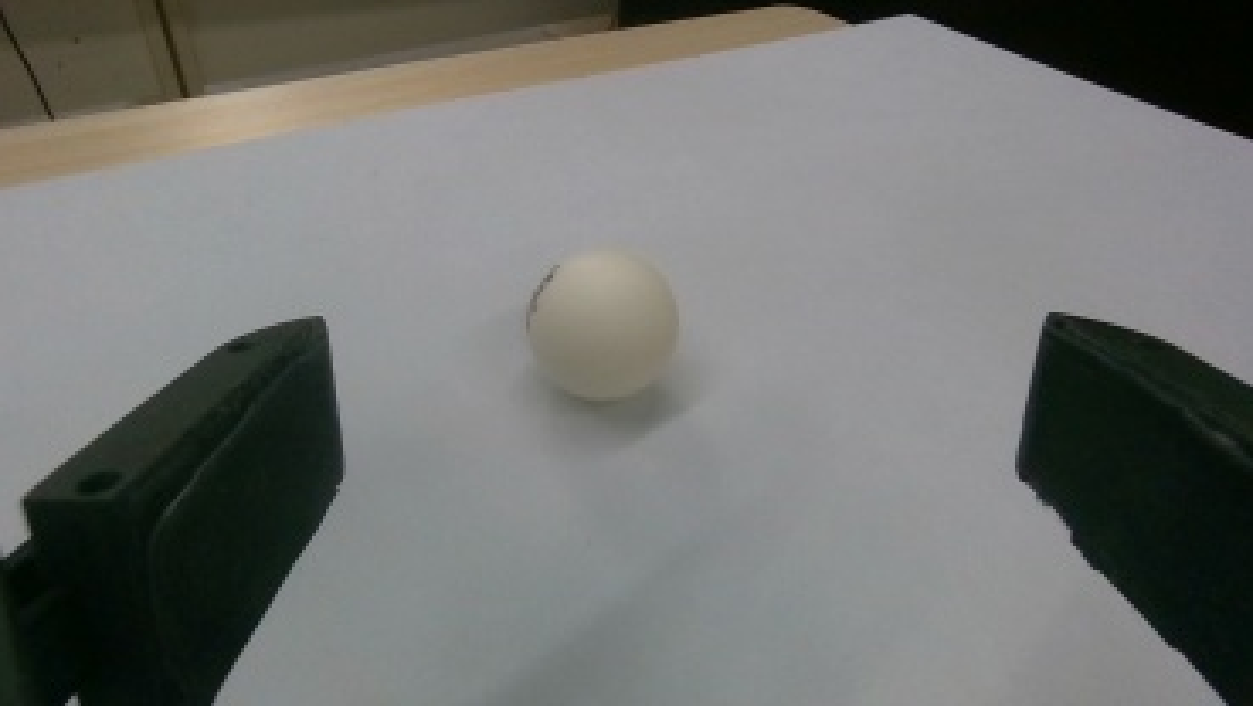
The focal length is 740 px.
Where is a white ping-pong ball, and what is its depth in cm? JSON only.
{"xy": [602, 324], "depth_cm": 18.0}
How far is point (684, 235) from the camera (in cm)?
26.9
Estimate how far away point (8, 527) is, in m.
0.158
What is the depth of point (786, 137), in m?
0.339
